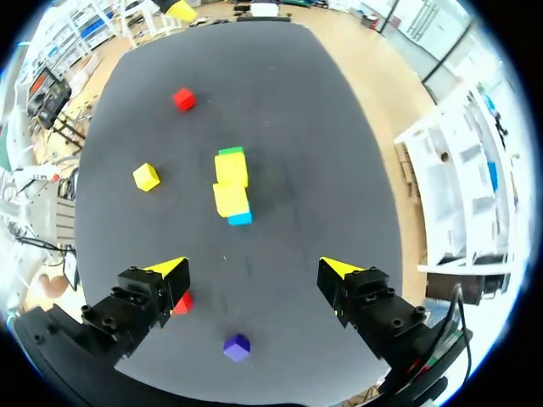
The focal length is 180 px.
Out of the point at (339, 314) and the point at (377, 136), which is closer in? Going with the point at (339, 314).
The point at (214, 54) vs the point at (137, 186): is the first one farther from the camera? Yes
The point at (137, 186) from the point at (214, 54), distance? Roughly 362 mm in a straight line.
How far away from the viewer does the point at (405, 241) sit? Estimated at 1001 mm.
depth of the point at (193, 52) 334 mm.
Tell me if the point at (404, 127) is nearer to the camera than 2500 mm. Yes
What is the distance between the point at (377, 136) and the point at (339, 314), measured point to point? Looks like 1507 mm.
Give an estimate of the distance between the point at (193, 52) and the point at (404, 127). Looks like 1808 mm.
